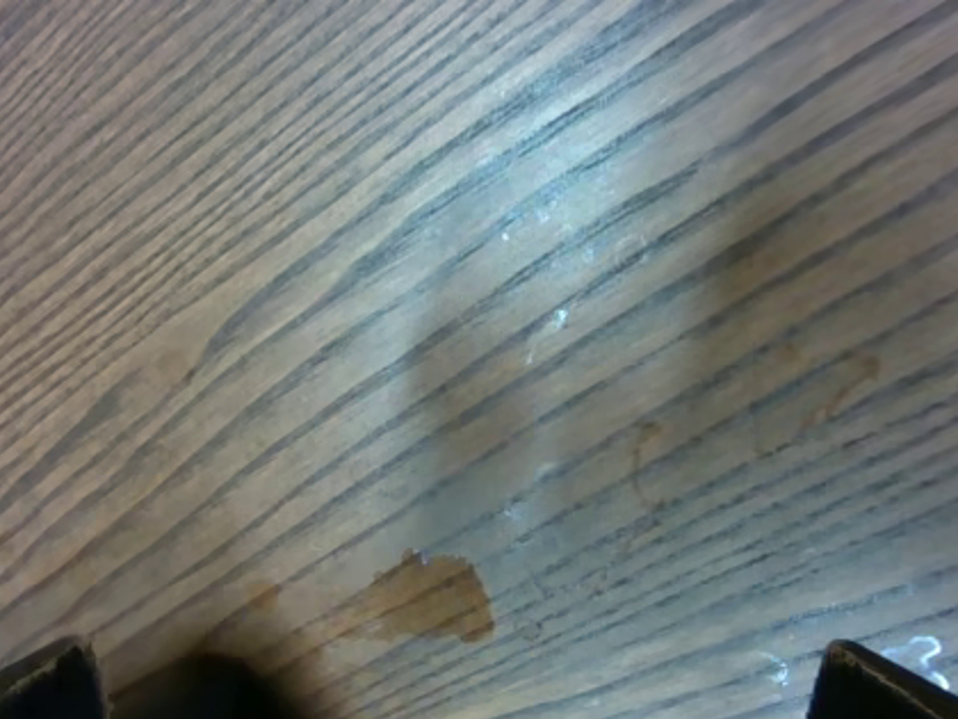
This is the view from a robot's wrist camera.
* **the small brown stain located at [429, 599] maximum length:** 4 cm.
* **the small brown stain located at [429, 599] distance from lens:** 19 cm.
